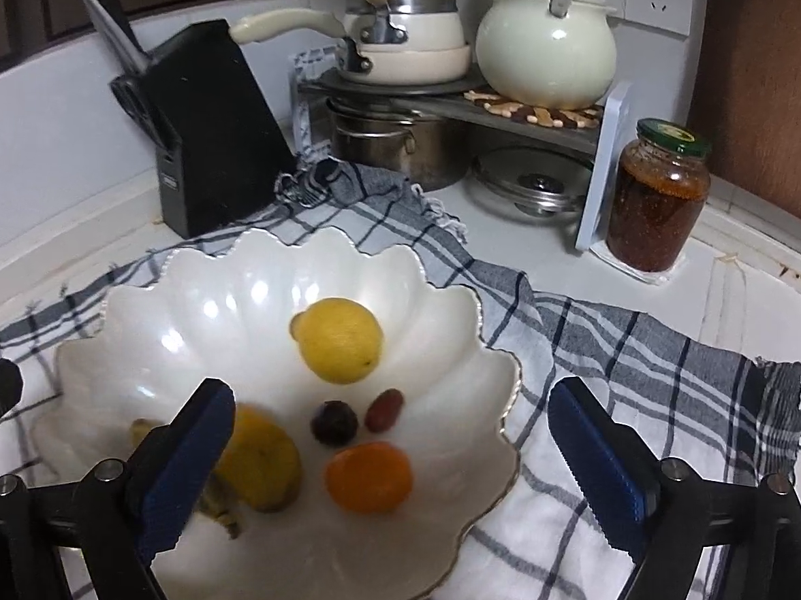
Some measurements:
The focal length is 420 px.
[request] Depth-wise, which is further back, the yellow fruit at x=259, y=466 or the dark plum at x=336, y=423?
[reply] The dark plum
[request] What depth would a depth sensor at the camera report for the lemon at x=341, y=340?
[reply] 25.7 centimetres
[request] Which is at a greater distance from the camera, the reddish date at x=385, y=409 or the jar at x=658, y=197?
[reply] The jar
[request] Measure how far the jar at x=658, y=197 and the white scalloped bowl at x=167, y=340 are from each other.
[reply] 44.6 centimetres
